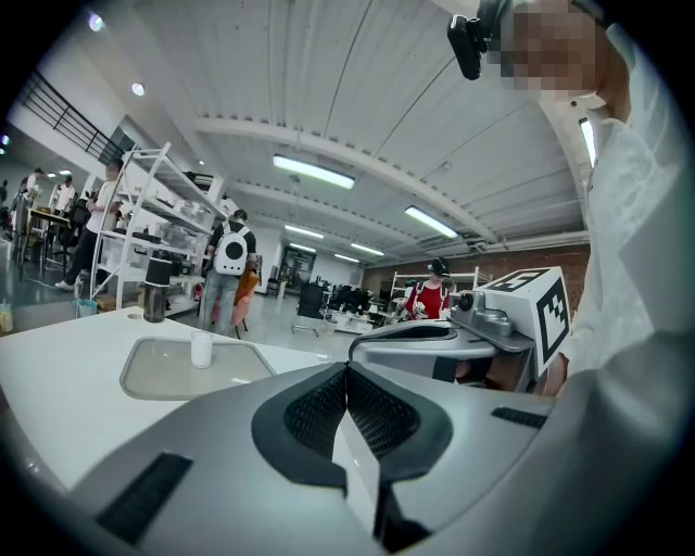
Input: Would you say the spot at pixel (430, 169) or the spot at pixel (286, 268) is farther from the camera?
Output: The spot at pixel (286, 268) is the farther one.
Input: distance from camera to the cup seen at (200, 349)?
Output: That's 1.0 feet.
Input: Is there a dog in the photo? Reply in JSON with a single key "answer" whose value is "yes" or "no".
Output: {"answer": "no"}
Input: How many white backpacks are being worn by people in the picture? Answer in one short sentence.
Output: There is one white backpack being worn.
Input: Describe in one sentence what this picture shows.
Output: A wide-angle view from a gripper shows a white table with a tray on it in a large, busy workspace with shelves, office chairs and several people.
Input: Range to the spot at pixel (346, 194)?
Output: Its depth is about 10.3 feet.
